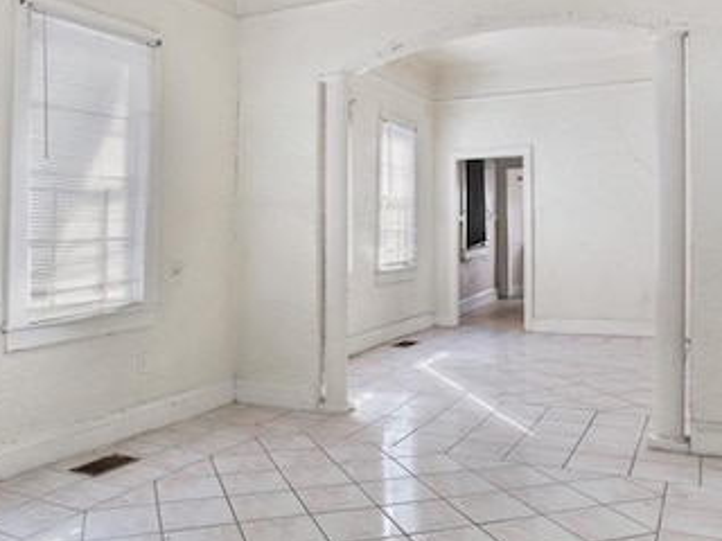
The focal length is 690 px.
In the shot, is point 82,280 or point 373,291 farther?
point 373,291

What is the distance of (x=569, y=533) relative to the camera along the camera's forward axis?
2683 millimetres

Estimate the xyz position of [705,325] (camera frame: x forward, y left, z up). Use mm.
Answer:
(3547, -1681, -264)

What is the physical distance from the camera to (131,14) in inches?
145

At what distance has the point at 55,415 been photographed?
334 cm

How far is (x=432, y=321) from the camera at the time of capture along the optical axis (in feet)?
27.0

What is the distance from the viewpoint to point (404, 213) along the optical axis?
7643 millimetres

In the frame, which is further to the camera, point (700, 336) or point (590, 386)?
point (590, 386)

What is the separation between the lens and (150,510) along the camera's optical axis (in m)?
2.80

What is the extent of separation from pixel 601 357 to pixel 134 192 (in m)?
4.48

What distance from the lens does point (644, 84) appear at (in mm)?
7413

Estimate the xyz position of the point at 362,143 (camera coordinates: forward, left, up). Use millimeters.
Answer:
(6687, 11, 1257)

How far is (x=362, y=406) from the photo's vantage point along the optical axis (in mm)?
4596

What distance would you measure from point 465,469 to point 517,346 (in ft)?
12.2

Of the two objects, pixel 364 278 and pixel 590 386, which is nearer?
pixel 590 386

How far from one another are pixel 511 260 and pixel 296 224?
7539 millimetres

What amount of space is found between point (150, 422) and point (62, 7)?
229 centimetres

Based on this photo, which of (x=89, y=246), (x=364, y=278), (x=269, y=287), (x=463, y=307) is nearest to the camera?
(x=89, y=246)

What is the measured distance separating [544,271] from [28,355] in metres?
6.02

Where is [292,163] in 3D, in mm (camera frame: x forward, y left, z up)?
(4426, 462, 704)

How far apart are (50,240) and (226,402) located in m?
1.76

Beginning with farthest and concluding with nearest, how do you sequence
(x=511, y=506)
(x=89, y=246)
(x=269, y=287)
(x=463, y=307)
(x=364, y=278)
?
(x=463, y=307) > (x=364, y=278) > (x=269, y=287) > (x=89, y=246) > (x=511, y=506)

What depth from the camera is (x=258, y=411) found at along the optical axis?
440cm
